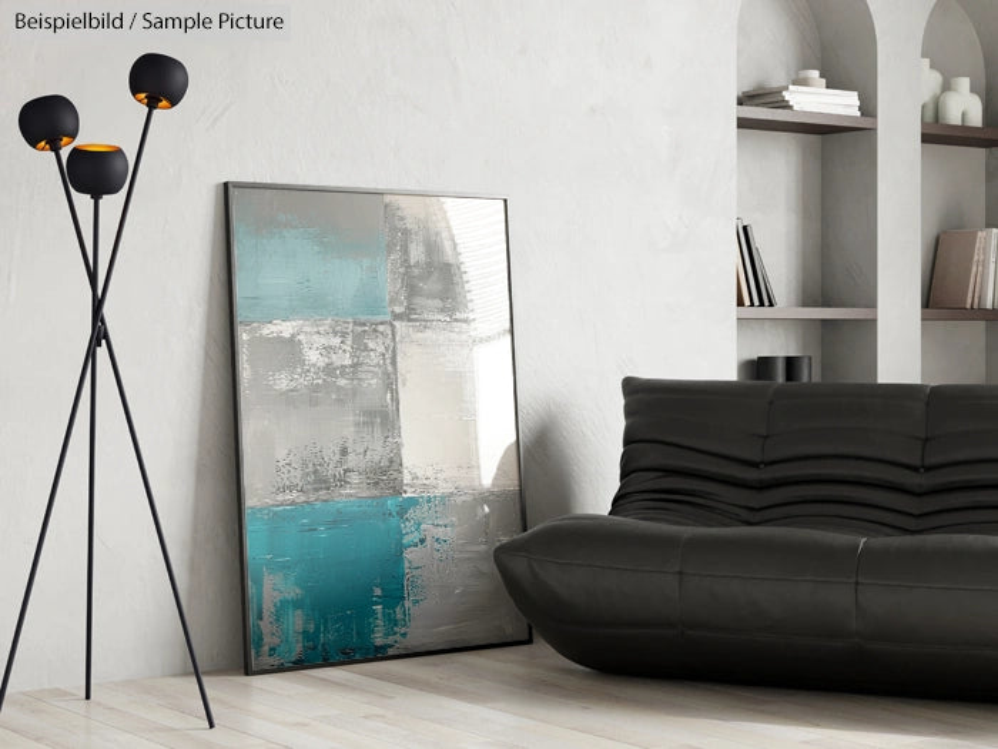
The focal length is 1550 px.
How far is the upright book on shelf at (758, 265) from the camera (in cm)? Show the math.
Edge pixels: (751, 224), (766, 306)
Actual span ≈ 32.1 cm
Span in the image = √((766 - 751)² + (306 - 224)²) = 83 px
Depth = focal length · actual span / span in the image = 1550 · 32.1 / 83 = 599.5 cm
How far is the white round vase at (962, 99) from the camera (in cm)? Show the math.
Edge pixels: (959, 76), (959, 125)
Actual span ≈ 20.4 cm
Span in the image = 125 - 76 = 49 px
Depth = focal length · actual span / span in the image = 1550 · 20.4 / 49 = 645.3 cm
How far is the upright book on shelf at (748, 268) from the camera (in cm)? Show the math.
Edge pixels: (743, 220), (752, 306)
Actual span ≈ 33.1 cm
Span in the image = √((752 - 743)² + (306 - 220)²) = 86 px
Depth = focal length · actual span / span in the image = 1550 · 33.1 / 86 = 596.6 cm
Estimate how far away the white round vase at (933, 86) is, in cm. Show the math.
Edge pixels: (929, 59), (929, 123)
Actual span ≈ 26.9 cm
Span in the image = 123 - 59 = 64 px
Depth = focal length · actual span / span in the image = 1550 · 26.9 / 64 = 651.5 cm
